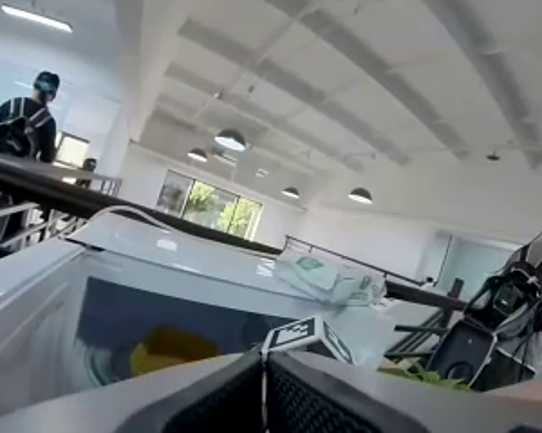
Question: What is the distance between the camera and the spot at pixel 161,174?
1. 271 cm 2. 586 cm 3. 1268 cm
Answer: 2.

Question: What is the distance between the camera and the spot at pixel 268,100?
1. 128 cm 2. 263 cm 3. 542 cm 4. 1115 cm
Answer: 3.

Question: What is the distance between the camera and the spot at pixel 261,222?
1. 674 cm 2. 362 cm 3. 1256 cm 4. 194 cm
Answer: 1.

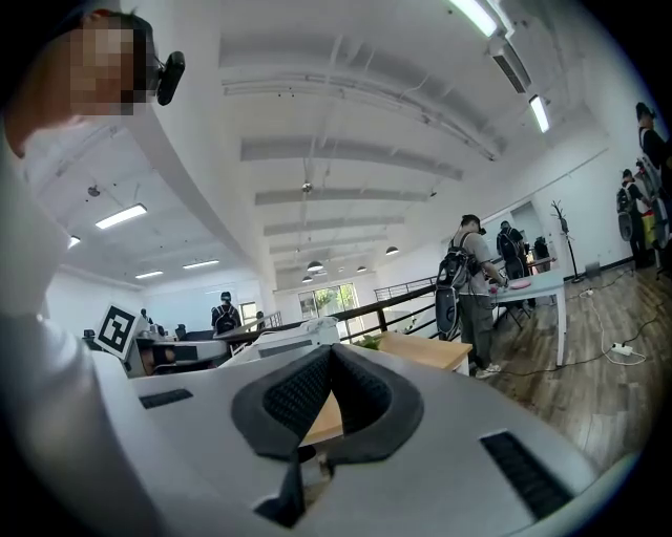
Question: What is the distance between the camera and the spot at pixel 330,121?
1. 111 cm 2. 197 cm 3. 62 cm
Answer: 2.

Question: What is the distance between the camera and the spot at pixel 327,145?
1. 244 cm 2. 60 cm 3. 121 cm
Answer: 1.

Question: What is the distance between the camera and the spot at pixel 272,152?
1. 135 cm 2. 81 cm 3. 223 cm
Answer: 3.

